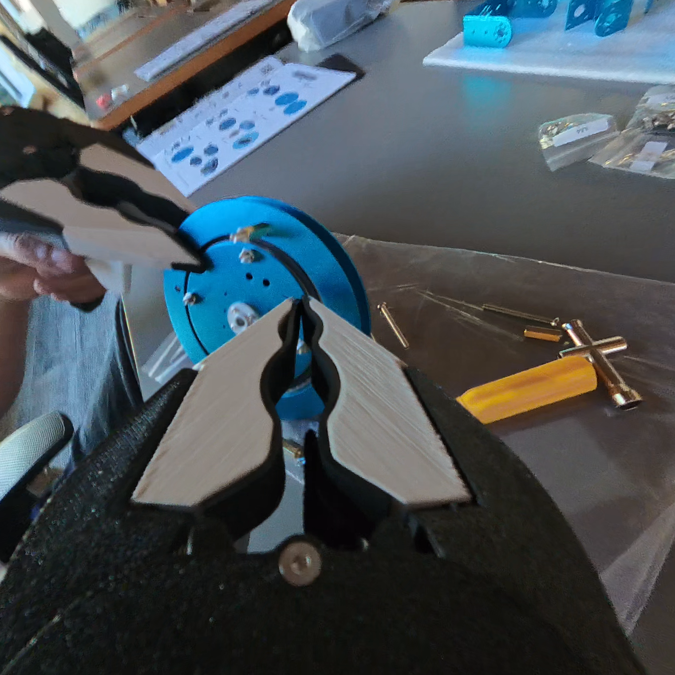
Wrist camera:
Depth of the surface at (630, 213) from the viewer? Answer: approximately 8.8 in
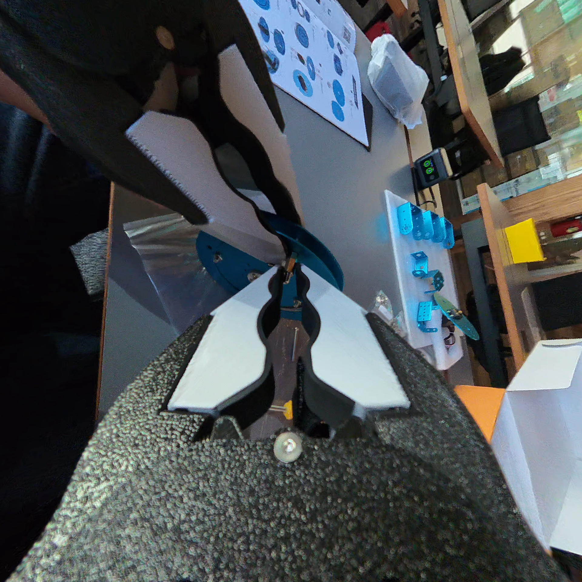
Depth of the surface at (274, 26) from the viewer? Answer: approximately 13.9 in
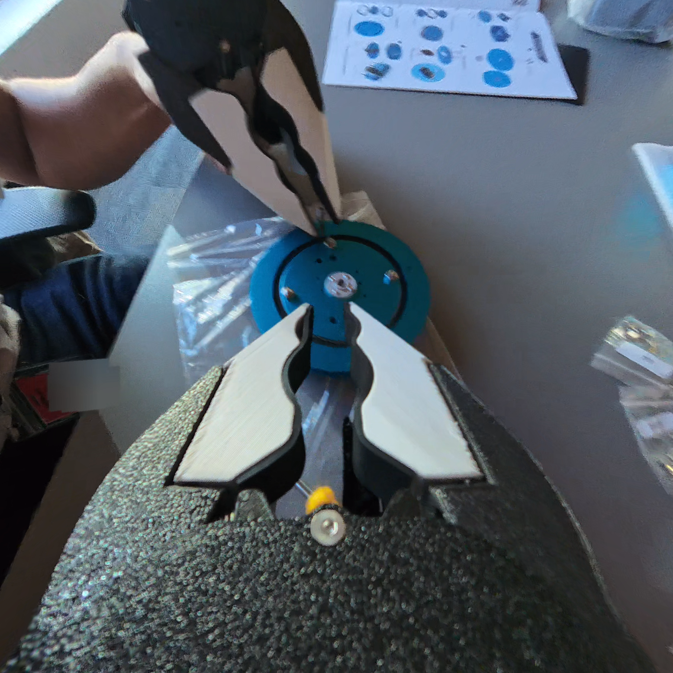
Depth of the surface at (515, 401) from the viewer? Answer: approximately 7.9 in
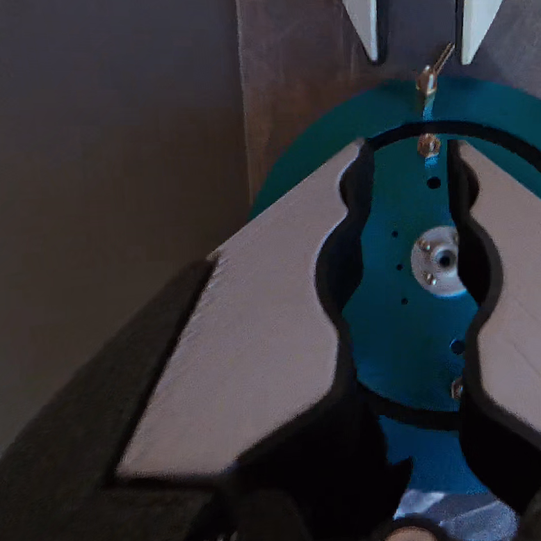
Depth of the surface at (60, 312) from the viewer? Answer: approximately 8.3 in
